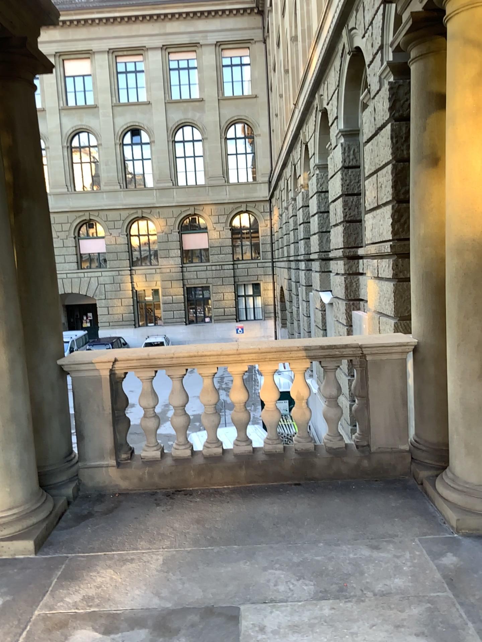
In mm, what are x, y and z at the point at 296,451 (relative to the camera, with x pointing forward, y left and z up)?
(3881, -410, -1002)

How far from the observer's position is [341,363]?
3871 mm

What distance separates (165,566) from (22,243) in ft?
7.31

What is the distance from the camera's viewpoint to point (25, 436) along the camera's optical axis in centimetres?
323

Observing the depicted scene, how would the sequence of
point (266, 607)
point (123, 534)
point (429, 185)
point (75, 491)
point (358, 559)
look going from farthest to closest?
point (75, 491) > point (429, 185) > point (123, 534) > point (358, 559) > point (266, 607)

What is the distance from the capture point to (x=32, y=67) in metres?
3.65

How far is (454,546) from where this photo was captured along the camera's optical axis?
2850mm

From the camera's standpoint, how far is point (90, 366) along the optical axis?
12.1ft

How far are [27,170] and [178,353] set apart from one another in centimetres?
165

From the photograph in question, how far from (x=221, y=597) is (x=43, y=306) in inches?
88.4

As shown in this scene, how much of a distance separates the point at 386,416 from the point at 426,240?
1.27 metres

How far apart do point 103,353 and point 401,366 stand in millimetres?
2098

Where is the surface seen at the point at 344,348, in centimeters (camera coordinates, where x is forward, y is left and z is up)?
(381, -74, -25)

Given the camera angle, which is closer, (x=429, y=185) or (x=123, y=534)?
(x=123, y=534)

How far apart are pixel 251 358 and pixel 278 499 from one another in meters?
0.96

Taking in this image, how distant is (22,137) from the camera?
144 inches

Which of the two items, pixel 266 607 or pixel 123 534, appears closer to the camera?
pixel 266 607

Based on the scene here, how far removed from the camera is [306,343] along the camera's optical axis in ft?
12.6

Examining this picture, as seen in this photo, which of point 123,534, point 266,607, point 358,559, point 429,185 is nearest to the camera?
point 266,607

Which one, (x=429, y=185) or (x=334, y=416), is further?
(x=334, y=416)

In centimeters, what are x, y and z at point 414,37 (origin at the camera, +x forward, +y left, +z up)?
(354, -116, 184)

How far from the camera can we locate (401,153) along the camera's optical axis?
3.79 meters

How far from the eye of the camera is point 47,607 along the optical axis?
256cm
